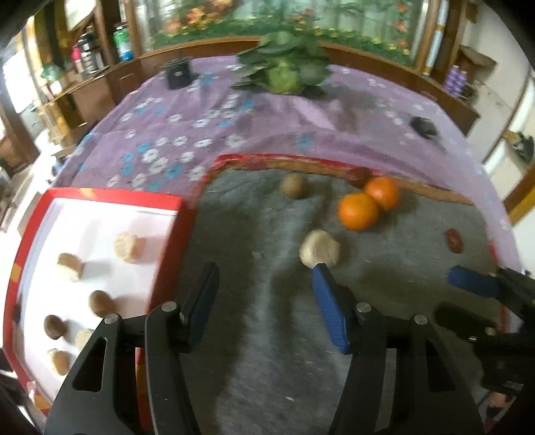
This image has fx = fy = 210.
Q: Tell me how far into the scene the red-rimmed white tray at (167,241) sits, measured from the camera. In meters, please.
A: 0.124 m.
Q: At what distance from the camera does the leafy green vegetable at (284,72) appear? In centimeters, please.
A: 26.6 cm.
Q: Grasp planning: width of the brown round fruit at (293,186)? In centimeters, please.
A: 2.3 cm.
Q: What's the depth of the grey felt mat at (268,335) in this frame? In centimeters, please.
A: 12.3 cm.
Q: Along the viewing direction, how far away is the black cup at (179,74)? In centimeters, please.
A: 31.7 cm.
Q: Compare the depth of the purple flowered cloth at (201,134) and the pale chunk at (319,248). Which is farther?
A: The purple flowered cloth.
